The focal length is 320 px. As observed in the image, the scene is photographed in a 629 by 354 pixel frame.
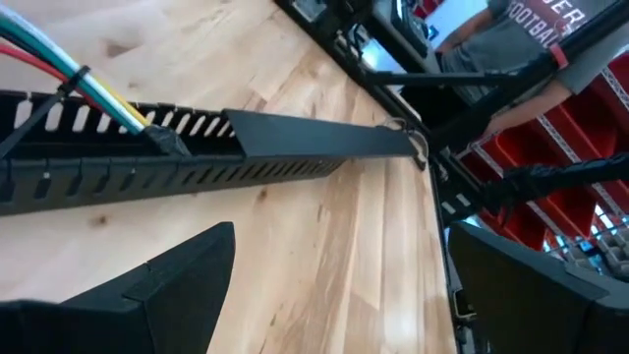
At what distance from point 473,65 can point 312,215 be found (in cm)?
146.7

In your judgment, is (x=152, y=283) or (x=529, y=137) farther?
(x=529, y=137)

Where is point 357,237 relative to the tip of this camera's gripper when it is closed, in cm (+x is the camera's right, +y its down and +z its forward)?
(3.7, 4.8, 26.4)

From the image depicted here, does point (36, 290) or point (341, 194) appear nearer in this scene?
point (36, 290)

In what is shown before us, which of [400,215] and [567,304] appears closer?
[567,304]

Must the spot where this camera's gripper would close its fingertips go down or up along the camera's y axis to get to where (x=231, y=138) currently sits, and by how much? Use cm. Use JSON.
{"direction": "up", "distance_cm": 5.3}

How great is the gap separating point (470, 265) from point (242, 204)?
0.734 feet

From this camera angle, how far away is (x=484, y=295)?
0.086 metres

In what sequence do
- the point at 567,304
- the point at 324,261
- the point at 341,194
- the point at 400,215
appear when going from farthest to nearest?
the point at 400,215
the point at 341,194
the point at 324,261
the point at 567,304

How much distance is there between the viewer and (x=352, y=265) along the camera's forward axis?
34.1cm

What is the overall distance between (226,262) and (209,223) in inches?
6.71

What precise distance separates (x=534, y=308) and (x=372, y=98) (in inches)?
27.91

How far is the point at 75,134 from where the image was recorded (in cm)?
19.9

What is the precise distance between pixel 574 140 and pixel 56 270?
2.949 metres

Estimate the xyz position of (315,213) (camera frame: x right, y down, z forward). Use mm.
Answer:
(-1, 36, 346)

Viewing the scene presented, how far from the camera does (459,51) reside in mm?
1537

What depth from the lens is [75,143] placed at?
20.1 cm

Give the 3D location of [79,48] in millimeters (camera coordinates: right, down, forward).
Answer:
(-194, -107, 257)

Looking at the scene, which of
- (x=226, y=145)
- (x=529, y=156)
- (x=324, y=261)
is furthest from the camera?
(x=529, y=156)

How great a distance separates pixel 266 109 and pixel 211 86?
0.236ft

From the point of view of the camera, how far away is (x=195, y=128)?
249 millimetres

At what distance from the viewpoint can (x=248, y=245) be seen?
0.875 ft

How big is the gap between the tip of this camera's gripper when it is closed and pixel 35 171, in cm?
14.4

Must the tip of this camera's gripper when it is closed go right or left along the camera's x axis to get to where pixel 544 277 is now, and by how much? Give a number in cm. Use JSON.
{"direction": "right", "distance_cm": 3.8}

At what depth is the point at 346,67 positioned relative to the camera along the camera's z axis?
67.9 cm

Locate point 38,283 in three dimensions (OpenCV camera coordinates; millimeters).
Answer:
(-147, 55, 166)

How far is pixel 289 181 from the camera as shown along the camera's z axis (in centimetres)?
34.0
